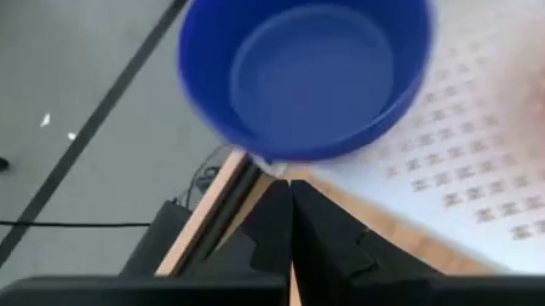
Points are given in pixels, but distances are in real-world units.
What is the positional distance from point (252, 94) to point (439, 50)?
109 millimetres

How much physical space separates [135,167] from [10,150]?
631mm

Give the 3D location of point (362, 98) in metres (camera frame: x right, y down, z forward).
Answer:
(0.046, -0.028, 0.201)

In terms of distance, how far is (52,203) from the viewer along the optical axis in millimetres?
1489

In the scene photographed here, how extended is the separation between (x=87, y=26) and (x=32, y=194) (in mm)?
799

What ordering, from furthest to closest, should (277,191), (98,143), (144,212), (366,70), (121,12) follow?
(121,12) → (98,143) → (144,212) → (366,70) → (277,191)

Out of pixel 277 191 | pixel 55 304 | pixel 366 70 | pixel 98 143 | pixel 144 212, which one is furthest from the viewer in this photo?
pixel 98 143

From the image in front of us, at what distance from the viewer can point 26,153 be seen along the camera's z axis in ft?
5.24

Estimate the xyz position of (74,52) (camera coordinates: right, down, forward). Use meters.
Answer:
(-0.904, -0.458, 1.722)

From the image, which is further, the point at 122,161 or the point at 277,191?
the point at 122,161

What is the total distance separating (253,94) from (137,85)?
1489mm

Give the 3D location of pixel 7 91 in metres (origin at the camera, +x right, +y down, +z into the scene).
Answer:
(-1.227, -0.286, 1.740)

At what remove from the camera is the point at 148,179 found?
56.24 inches

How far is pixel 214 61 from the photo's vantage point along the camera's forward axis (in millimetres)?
213

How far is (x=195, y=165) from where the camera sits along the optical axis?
1.40m

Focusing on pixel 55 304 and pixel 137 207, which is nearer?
pixel 55 304

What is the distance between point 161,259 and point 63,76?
5.299 feet

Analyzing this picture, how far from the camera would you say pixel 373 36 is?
0.697ft

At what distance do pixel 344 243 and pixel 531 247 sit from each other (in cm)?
15.6

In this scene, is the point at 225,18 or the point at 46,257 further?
the point at 46,257

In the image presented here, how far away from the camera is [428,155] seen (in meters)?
0.21

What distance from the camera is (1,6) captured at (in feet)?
6.40

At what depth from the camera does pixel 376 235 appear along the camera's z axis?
7.5 cm
